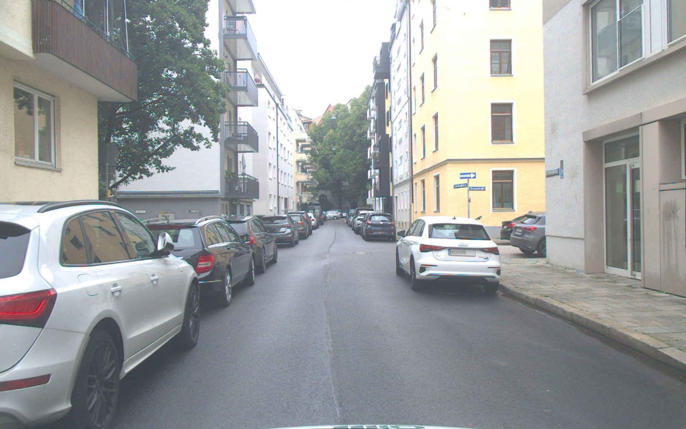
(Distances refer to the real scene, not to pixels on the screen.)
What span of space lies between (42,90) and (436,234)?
844cm

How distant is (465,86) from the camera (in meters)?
29.6

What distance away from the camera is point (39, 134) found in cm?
1233

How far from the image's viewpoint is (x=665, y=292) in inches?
385

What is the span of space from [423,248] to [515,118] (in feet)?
67.2

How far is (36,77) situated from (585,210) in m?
12.1

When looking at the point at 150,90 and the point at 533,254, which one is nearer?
the point at 150,90

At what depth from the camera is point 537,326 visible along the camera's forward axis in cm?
789

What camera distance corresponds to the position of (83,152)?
13726 mm

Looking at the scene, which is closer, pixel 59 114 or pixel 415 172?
pixel 59 114

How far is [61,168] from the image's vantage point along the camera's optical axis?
1263cm

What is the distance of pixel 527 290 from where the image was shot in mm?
10854

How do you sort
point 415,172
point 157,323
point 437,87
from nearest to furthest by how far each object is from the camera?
point 157,323, point 437,87, point 415,172

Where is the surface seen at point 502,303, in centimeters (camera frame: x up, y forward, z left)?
(-155, 1012, -270)

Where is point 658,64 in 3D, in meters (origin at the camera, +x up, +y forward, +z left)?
(2.49, 10.26, -5.51)

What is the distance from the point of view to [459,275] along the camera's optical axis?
434 inches

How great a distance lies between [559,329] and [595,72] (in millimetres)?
7228

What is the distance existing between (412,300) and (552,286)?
2.98m

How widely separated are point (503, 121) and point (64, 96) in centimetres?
2721

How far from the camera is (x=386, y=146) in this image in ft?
195

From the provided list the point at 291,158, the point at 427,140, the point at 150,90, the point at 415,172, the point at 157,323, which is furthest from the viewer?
the point at 291,158

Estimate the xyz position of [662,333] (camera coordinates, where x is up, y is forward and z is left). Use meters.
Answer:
(-1.39, 6.85, -3.73)

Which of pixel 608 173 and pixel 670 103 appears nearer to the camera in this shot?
pixel 670 103
